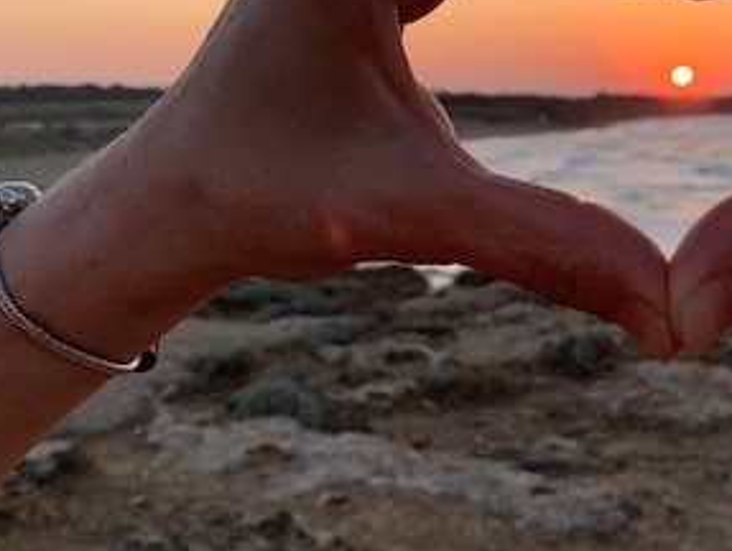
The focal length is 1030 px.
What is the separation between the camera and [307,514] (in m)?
6.29

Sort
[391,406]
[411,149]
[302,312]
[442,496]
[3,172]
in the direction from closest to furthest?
[411,149] < [442,496] < [391,406] < [302,312] < [3,172]

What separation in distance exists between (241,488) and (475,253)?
222 inches

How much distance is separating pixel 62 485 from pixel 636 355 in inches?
220

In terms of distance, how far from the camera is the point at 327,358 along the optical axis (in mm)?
10242

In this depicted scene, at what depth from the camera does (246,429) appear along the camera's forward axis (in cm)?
791

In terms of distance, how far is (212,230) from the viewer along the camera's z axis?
1490mm

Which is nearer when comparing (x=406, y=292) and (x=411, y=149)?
(x=411, y=149)

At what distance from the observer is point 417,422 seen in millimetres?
8168

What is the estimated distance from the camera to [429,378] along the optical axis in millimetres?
9106

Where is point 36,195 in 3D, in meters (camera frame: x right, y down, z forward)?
(-0.56, -0.14, 1.86)

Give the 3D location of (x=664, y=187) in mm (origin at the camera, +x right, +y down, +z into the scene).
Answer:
(9788, -2862, 32966)

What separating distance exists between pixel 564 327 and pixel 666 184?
23804 millimetres

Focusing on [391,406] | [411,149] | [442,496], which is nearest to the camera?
[411,149]

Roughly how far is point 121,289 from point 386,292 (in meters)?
13.8

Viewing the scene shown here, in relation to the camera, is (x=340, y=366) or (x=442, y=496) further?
(x=340, y=366)

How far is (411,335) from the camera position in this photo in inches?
459

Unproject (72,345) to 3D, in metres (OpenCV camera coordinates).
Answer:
(-0.41, 0.09, 1.54)

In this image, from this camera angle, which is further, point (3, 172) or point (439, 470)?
point (3, 172)

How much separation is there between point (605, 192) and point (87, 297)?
99.6 feet

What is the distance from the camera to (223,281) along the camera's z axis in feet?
5.18

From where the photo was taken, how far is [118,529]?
6.22 metres

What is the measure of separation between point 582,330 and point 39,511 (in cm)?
618
